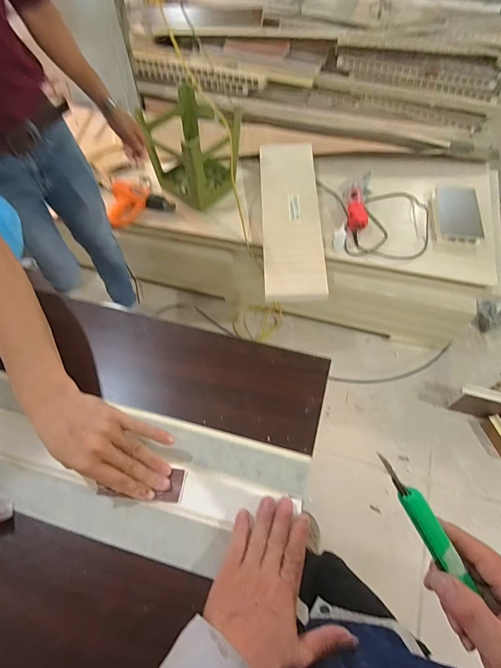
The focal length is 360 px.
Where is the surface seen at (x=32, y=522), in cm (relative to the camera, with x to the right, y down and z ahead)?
(-25.2, 21.9, 39.2)

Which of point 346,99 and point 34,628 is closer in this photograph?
point 34,628

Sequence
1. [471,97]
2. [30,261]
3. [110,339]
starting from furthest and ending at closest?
[471,97] → [30,261] → [110,339]

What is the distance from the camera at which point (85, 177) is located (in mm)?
1179

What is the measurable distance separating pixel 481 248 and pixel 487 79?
1080 mm

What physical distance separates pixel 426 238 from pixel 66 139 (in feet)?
4.268

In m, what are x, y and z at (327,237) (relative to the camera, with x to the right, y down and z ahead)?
(0.322, -0.394, 1.570)

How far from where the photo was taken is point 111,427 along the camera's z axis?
1.269ft

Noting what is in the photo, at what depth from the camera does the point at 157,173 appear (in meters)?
1.614

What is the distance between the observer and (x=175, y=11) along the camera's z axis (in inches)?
76.72

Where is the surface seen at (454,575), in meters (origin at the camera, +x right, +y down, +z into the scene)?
(0.165, 0.196, 0.276)

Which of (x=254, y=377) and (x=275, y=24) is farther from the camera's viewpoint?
(x=275, y=24)

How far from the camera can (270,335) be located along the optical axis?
5.622ft

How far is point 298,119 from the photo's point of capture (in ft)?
7.354

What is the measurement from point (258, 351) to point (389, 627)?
40.7 centimetres

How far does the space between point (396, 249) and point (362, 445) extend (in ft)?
2.630

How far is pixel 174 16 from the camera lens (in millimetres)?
1952

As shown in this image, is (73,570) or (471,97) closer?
(73,570)

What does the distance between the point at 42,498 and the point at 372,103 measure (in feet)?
7.931

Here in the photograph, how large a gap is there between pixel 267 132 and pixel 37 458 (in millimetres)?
1849

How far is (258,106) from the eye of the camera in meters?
2.226

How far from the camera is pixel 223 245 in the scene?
155.4 centimetres

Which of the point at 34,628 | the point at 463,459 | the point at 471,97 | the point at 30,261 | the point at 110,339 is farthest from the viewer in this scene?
the point at 471,97
